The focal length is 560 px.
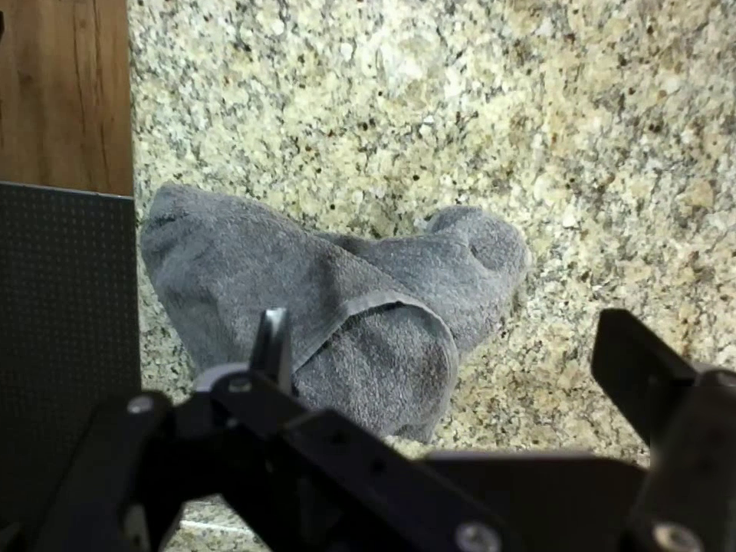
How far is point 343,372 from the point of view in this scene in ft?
1.18

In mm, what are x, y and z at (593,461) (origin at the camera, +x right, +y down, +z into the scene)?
(38, 32, 98)

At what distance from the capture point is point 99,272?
4.814ft

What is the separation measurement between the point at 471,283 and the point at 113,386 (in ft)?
4.94

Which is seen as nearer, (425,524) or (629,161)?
(425,524)

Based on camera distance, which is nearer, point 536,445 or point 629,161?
point 629,161

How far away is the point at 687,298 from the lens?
0.50 meters

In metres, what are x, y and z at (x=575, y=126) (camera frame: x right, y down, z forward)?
(0.163, -0.118, 0.453)

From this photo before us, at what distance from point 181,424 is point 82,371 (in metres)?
1.69

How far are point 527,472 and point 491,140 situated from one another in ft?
1.31

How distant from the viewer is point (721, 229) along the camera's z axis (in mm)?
478

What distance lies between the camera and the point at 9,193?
1401 mm

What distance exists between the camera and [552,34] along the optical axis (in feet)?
1.41

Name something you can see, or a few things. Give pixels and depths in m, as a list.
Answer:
- grey towel (277,268): 0.381 m

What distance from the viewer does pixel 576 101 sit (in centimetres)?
44.6

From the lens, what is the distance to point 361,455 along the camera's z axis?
0.09 metres

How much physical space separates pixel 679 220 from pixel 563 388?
18.0 centimetres

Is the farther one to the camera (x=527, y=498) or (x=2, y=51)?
(x=2, y=51)
